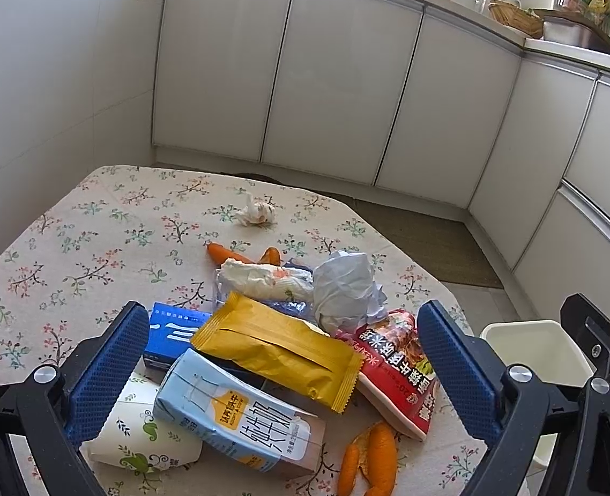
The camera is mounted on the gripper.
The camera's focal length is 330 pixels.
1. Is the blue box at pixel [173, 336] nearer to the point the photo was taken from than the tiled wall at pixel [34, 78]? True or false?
True.
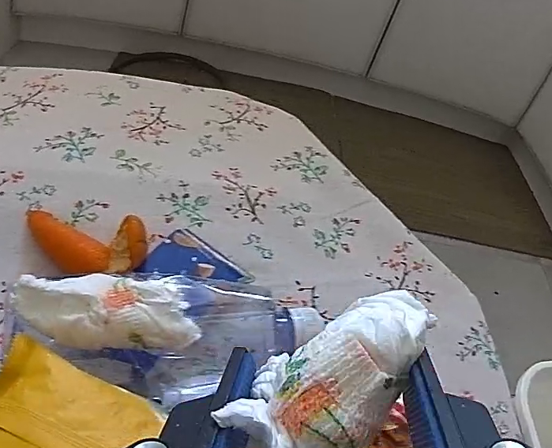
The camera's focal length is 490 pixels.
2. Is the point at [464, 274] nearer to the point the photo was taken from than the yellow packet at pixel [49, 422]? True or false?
False.
